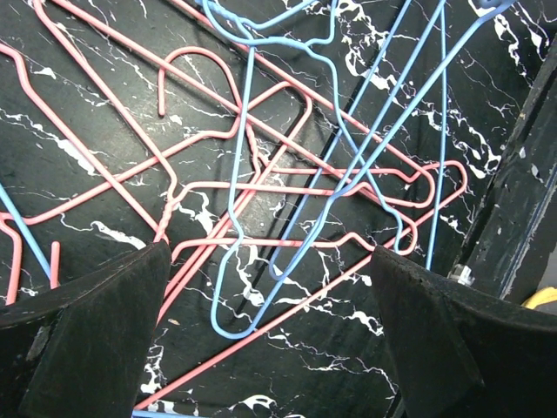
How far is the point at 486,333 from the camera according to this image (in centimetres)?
6.8

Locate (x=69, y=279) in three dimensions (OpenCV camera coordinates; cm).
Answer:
(-13.5, 4.5, 22.4)

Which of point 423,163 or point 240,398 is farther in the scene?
point 423,163

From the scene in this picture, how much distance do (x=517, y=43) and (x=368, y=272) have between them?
1.023ft

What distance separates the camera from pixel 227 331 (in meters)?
0.266

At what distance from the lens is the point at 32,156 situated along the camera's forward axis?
0.214 meters

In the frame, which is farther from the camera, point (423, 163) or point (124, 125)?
point (423, 163)

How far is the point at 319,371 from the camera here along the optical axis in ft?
0.982

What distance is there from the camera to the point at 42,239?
0.714ft

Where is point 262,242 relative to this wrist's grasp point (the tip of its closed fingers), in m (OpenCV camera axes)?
(-0.006, 0.006, 0.121)

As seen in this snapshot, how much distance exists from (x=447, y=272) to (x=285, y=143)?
0.220m

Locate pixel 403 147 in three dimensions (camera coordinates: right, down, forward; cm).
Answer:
(12.4, -6.0, 32.2)

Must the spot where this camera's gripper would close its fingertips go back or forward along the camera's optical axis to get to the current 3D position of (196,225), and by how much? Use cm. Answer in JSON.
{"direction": "forward", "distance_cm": 10.5}

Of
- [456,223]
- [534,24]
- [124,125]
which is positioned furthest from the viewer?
[534,24]

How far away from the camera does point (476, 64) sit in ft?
1.162

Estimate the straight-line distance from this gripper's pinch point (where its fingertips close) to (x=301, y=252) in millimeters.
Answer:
129

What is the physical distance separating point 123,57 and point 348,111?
0.182 meters

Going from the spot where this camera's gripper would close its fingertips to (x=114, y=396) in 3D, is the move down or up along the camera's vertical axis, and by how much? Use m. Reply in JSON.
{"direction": "down", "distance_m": 0.036}

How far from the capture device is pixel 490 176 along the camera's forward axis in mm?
369

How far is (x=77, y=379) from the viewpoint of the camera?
0.080m

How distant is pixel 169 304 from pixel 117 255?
50mm

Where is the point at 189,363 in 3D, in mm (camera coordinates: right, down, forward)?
(-63, 115, 256)

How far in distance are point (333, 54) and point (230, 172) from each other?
13.8cm

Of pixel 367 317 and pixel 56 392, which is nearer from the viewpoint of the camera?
pixel 56 392

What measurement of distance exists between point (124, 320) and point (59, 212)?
5.97 inches

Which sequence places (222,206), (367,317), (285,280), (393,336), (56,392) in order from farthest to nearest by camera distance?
(367,317) > (285,280) > (222,206) > (393,336) > (56,392)

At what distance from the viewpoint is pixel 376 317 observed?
319 millimetres
